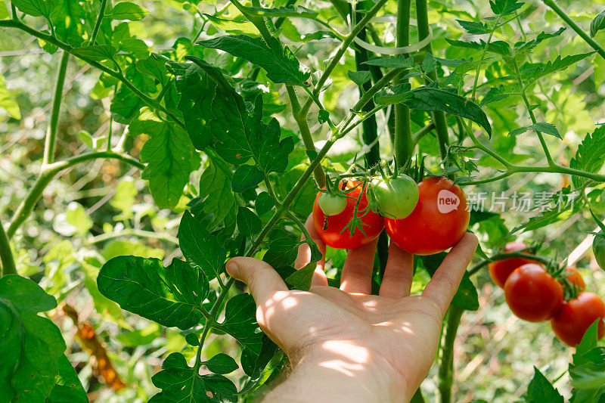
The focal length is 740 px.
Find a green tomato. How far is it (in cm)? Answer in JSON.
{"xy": [395, 196], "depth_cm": 39.9}
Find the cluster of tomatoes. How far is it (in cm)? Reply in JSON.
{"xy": [395, 212], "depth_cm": 40.4}
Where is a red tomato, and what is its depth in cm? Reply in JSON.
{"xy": [432, 218], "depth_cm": 42.7}
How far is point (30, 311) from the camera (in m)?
0.37
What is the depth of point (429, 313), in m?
0.43
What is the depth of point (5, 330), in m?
0.37
